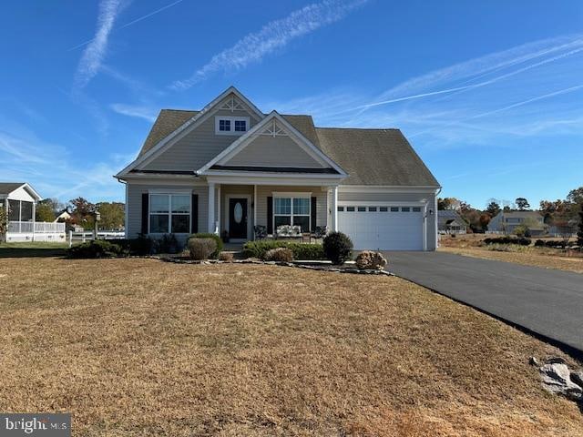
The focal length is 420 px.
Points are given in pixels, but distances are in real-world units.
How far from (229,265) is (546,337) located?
9.06 meters

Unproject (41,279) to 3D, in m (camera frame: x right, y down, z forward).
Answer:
(-6.34, 1.56, 10.68)

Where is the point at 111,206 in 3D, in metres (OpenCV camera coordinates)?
(-26.61, -1.82, 62.31)

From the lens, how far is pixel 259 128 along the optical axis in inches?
701

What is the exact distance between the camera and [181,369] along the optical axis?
5164mm

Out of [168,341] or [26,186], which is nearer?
[168,341]

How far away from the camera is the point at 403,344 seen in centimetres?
610

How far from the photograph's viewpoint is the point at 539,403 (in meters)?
4.67

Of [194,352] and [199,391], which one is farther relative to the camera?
[194,352]

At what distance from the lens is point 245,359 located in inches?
216

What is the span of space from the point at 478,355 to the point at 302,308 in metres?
3.19

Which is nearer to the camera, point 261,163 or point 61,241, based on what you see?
point 261,163

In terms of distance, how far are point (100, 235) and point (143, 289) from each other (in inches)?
1083

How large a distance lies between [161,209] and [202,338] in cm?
1326

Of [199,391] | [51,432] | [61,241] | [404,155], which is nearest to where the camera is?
[51,432]

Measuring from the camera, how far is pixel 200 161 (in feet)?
62.5

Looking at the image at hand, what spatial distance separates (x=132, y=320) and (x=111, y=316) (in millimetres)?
525

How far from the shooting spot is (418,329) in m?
6.71

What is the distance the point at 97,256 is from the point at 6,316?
8525 millimetres

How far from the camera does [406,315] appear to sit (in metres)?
7.46

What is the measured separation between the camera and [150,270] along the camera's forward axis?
39.3 feet

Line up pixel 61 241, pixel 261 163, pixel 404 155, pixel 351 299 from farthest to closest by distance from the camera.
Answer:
pixel 61 241 → pixel 404 155 → pixel 261 163 → pixel 351 299

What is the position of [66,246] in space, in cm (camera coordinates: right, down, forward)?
(-1451, 179, 2711)
